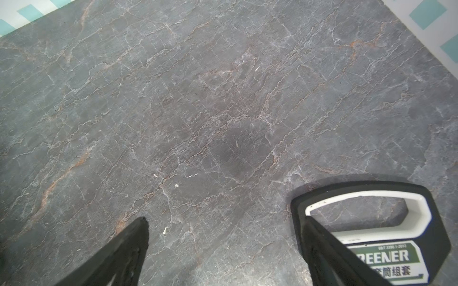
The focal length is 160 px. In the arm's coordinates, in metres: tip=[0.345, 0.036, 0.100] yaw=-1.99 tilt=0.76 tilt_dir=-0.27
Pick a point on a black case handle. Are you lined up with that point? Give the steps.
Black case handle: at (359, 185)
Spot straight below the gripper: (233, 208)
Error right in the image ≈ 0.125 m
Error up in the image ≈ 0.023 m
Image right, in the arm's axes = (cos(yaw), sin(yaw)) = (cos(-1.99), sin(-1.99)) = (-0.407, -0.913)
Image up, in the arm's axes = (-sin(yaw), cos(yaw)) = (0.913, -0.407)
Move = error right · image right + error up · image up = 0.125 · (-0.407, -0.913) + 0.023 · (0.913, -0.407) = (-0.030, -0.123) m
Goal = tip + move = (0.345, 0.036) + (-0.030, -0.123) = (0.315, -0.087) m
Length of the move = √((-0.030)² + (-0.123)²) = 0.127 m
Lined up (within 0.02 m)? 0.127 ≥ 0.02, so no
